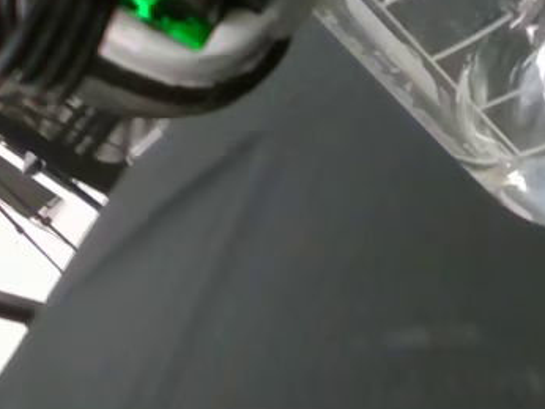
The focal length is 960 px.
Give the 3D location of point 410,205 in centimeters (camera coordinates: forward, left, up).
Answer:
(29.5, -4.3, 0.0)

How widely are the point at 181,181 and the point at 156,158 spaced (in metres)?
0.118

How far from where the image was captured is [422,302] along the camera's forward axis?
24.9 centimetres

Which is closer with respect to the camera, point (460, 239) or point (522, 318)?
point (522, 318)

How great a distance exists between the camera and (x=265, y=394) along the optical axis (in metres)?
0.288

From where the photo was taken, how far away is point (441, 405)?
212 millimetres

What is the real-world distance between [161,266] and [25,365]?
0.440 feet

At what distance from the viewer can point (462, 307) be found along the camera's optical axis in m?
0.232

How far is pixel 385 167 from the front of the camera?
0.332m

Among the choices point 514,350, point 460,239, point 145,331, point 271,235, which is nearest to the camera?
point 514,350

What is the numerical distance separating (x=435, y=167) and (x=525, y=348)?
10.6 centimetres

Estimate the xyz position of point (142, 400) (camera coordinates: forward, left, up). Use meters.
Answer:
(0.369, 0.049, -0.075)

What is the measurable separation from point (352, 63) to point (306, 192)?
9.6cm

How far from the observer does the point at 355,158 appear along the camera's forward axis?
14.23 inches

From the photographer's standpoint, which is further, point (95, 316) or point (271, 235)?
point (95, 316)

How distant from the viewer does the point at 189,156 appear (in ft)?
1.951

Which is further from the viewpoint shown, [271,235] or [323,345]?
[271,235]

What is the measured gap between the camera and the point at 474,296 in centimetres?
23.1

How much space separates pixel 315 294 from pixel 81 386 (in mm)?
180

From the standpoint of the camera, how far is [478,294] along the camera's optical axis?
0.230 meters

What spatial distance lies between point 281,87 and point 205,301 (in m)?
0.178

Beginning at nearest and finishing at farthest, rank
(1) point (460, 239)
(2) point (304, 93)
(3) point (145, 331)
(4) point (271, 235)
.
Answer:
(1) point (460, 239)
(4) point (271, 235)
(3) point (145, 331)
(2) point (304, 93)

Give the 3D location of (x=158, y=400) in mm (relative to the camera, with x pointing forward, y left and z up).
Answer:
(355, 42, -72)
